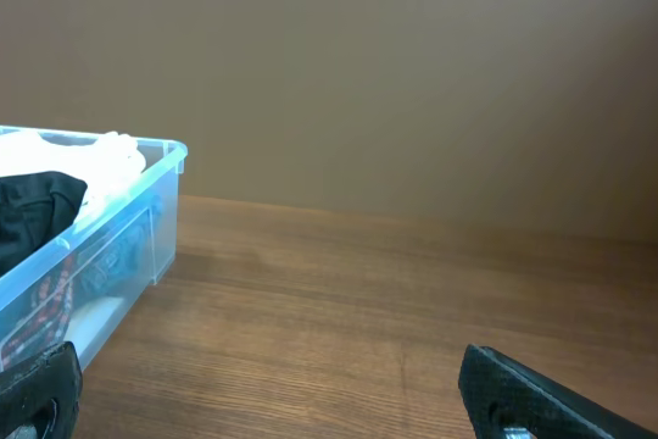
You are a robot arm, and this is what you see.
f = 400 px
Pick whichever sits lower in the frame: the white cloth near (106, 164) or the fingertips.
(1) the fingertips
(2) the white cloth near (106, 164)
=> (1) the fingertips
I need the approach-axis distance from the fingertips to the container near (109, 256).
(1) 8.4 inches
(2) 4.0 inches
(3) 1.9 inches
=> (1) 8.4 inches
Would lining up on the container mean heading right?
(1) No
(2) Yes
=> (1) No
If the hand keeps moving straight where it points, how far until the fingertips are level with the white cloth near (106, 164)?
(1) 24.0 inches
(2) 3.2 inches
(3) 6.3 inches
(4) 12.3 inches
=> (4) 12.3 inches
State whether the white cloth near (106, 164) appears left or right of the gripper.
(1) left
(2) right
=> (1) left
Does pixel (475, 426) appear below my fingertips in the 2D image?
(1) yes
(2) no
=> (1) yes
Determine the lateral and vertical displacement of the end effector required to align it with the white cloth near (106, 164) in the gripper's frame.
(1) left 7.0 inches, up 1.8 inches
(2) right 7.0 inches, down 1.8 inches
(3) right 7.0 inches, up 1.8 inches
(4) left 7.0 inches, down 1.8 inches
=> (4) left 7.0 inches, down 1.8 inches
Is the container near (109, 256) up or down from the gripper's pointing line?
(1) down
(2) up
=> (1) down
